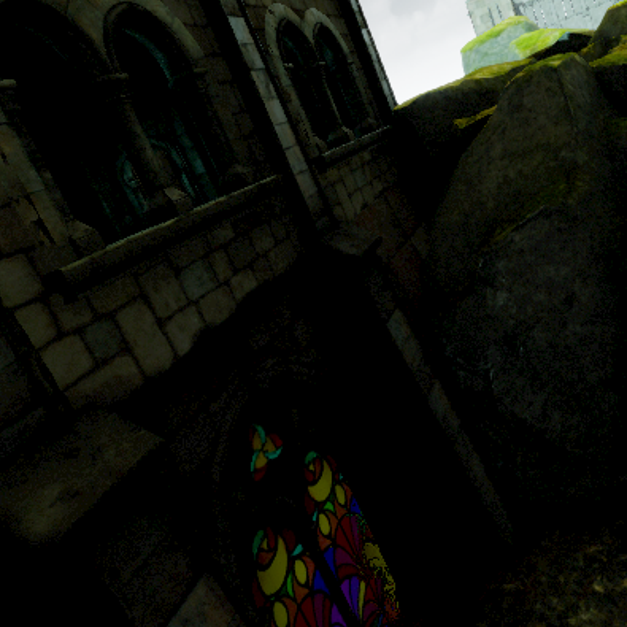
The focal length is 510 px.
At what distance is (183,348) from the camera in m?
4.21

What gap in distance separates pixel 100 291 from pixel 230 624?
2334 millimetres

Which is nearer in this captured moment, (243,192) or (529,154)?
(243,192)

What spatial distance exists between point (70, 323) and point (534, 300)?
17.4 ft

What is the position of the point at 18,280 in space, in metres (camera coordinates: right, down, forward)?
(-1.73, -0.23, 3.28)

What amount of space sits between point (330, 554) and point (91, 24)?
8512 millimetres

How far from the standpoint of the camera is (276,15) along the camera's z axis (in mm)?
6304

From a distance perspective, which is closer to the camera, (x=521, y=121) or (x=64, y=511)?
(x=64, y=511)

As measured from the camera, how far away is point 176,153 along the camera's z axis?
13.9m

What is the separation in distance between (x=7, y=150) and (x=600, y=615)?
715 centimetres

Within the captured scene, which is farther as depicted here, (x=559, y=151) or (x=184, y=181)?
(x=184, y=181)

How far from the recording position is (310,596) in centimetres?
874

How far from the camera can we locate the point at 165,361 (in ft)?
13.3

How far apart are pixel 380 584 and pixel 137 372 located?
20.3 feet

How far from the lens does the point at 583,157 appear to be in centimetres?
610

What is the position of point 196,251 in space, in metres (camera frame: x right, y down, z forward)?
(-0.98, -0.56, 4.48)

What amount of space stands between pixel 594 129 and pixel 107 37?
588 cm

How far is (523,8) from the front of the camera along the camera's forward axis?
61.2 metres

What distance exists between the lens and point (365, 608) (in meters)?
8.02

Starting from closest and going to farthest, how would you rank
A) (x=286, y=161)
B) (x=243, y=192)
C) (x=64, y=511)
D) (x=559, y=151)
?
1. (x=64, y=511)
2. (x=243, y=192)
3. (x=286, y=161)
4. (x=559, y=151)

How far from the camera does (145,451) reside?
10.8ft

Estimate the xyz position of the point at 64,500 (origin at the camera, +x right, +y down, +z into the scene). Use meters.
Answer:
(-1.26, 0.94, 2.99)

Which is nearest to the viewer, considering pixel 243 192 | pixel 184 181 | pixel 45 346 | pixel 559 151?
pixel 45 346
